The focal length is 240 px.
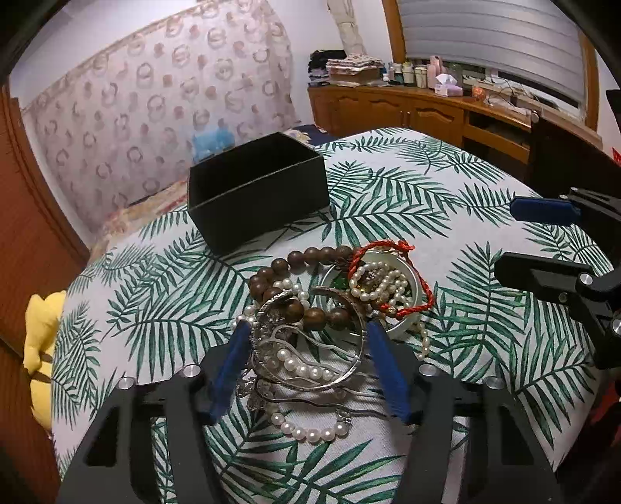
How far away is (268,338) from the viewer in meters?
0.129

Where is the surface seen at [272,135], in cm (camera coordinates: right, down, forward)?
(-5.0, -16.7, 27.7)

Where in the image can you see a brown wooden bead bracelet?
(302, 280)

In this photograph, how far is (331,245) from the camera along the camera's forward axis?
202mm

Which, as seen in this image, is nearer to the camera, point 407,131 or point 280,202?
point 280,202

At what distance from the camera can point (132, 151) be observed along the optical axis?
1377 mm

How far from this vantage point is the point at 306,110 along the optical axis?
194.1 cm

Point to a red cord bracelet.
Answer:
[391, 280]

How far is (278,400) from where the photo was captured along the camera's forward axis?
0.123 m

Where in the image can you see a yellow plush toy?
(39, 344)

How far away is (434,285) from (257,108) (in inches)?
83.79

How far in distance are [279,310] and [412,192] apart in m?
0.193

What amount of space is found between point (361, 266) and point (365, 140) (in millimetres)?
301

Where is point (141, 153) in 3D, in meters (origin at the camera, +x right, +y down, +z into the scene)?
(-1.383, -0.901, 1.434)

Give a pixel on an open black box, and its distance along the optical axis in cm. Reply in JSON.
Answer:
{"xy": [255, 189], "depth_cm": 19.1}

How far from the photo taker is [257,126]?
5.931 feet

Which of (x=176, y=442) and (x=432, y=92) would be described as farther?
(x=432, y=92)

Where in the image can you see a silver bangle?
[306, 340]

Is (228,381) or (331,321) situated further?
(331,321)

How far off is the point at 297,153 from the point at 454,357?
0.819ft

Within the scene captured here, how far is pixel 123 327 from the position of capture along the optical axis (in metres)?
0.178

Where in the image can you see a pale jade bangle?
(407,321)

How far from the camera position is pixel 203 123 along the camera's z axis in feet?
5.221
